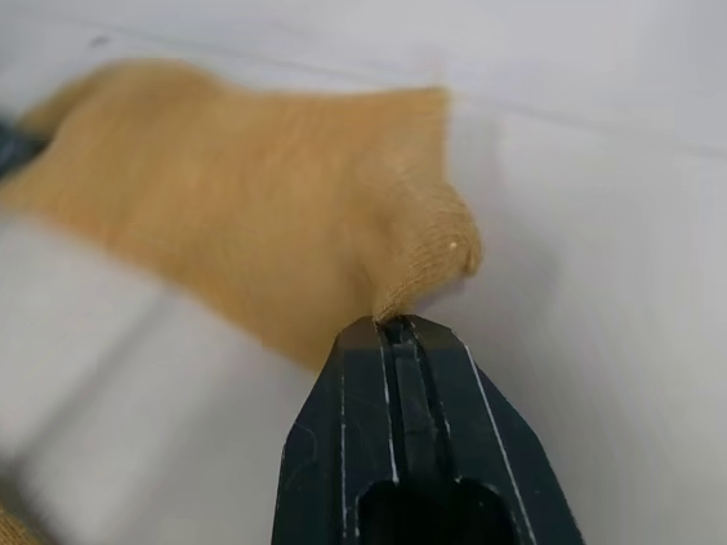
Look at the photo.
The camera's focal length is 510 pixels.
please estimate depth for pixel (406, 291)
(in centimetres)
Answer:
9.4 centimetres from the camera.
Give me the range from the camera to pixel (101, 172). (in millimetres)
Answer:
150 millimetres.
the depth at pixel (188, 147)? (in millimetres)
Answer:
149 millimetres, roughly.
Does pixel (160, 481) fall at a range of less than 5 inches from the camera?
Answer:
Yes.
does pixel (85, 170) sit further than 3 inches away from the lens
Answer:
Yes.
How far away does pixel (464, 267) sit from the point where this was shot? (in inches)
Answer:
4.0 inches, roughly.
